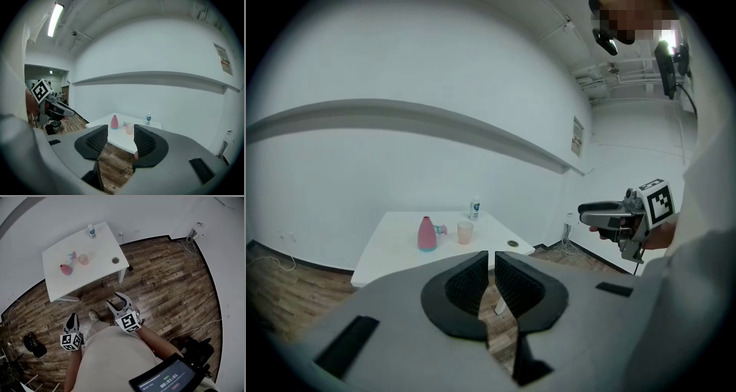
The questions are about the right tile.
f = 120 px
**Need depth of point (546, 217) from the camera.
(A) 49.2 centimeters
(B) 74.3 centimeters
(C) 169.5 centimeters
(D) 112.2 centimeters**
(C)

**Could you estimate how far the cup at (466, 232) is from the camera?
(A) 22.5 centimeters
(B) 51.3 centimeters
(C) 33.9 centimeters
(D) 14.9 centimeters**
(B)

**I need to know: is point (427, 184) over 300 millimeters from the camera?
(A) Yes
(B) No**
(A)

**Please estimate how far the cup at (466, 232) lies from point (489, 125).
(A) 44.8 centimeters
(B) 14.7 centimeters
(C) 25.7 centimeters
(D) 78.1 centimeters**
(D)

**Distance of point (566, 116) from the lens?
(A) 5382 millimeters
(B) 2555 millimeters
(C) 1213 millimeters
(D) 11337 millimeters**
(C)

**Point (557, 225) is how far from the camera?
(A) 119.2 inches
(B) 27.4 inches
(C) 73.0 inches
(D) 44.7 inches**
(C)

